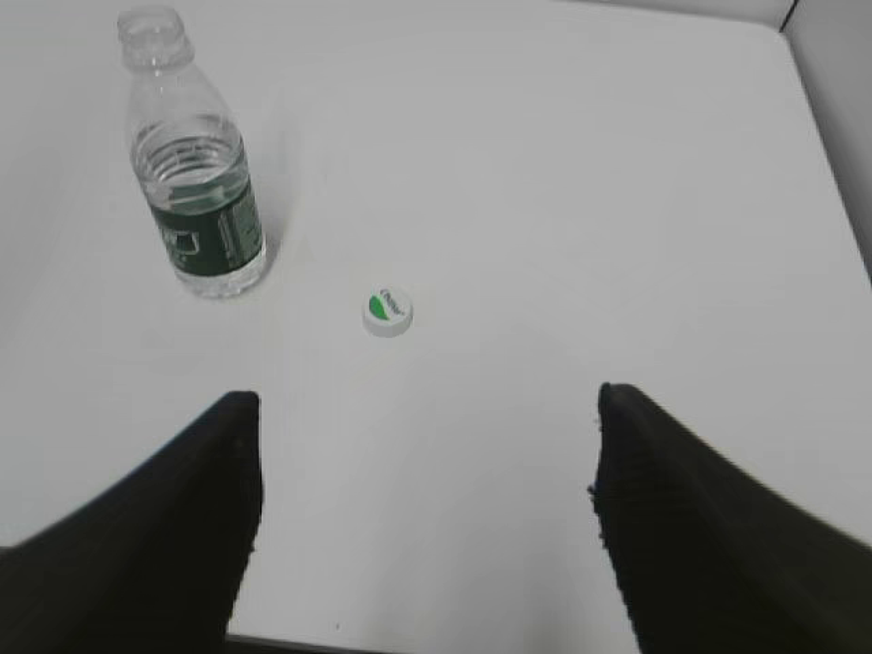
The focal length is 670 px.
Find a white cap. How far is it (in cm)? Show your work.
Location: (388, 305)
Edges: (387, 286), (387, 337)
Span in pixels = 337 - 286 = 51 px
True span ≈ 3.3 cm
Distance = focal length × true span / span in pixels = 670 × 3.3 / 51 = 43.4 cm
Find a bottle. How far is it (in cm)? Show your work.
Location: (185, 146)
Edges: (136, 171), (237, 130)
Span in pixels = √((237 - 136)² + (171 - 130)²) = 109 px
True span ≈ 5.6 cm
Distance = focal length × true span / span in pixels = 670 × 5.6 / 109 = 34.4 cm
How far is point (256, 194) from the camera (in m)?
0.48
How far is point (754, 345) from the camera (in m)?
0.43
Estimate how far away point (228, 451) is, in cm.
10.0
